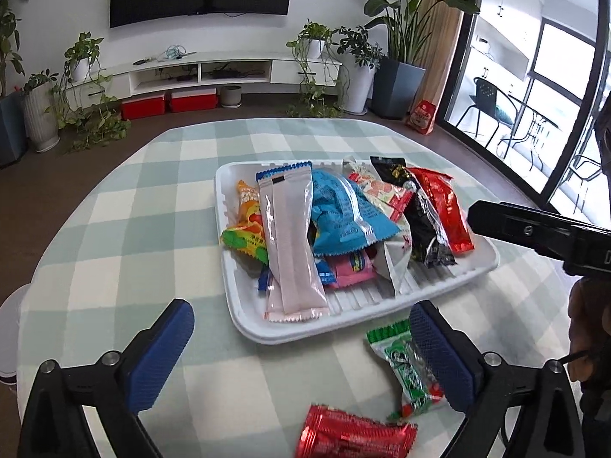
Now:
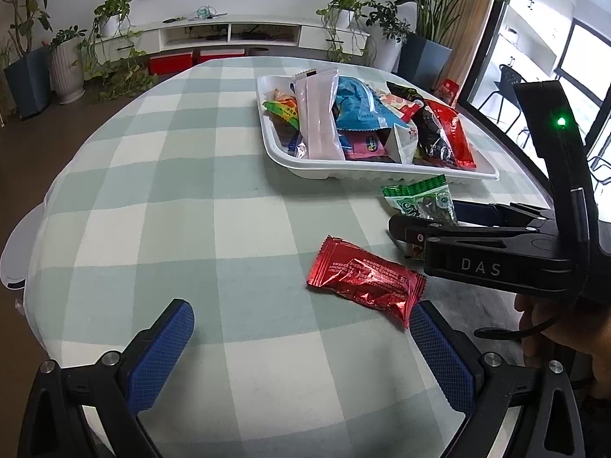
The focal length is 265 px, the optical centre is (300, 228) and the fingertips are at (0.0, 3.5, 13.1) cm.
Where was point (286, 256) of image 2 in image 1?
[269, 431]
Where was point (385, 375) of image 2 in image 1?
out of view
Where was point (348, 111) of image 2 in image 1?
[328, 233]
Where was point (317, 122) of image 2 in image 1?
[289, 261]
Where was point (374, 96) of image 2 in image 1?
[357, 192]
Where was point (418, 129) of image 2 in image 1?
[411, 228]
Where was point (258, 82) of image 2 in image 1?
[218, 175]
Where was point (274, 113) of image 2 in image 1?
[235, 248]
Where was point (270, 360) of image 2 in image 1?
out of view
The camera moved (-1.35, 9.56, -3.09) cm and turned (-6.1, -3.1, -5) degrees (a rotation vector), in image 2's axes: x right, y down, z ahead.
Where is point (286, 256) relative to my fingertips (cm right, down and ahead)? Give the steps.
In image 1: (269, 431)
Lens distortion: too large to triangulate
Depth ≈ 17.6 cm
Right of the camera = (x − centre x) × depth / focal length = (286 − 300) × 17.6 / 265 = -0.9 cm
Down from the camera = (y − centre y) × depth / focal length = (256 − 228) × 17.6 / 265 = 1.9 cm
Offset = (right, down, depth) − fingertips = (-0.9, 1.9, 17.6) − (0.0, 3.5, 13.1) = (-0.9, -1.6, 4.5) cm
Would closing now pinch that exact spot? no
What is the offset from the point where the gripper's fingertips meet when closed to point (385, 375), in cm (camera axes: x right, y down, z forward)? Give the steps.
In image 1: out of view, so can't triangulate
Depth ≈ 13.2 cm
Right of the camera ≈ 5.0 cm
Down from the camera ≈ 8.7 cm
Offset = (right, down, depth) − fingertips = (5.0, 8.7, 13.2) − (0.0, 3.5, 13.1) = (5.0, 5.2, 0.1) cm
Would closing now pinch that exact spot? no
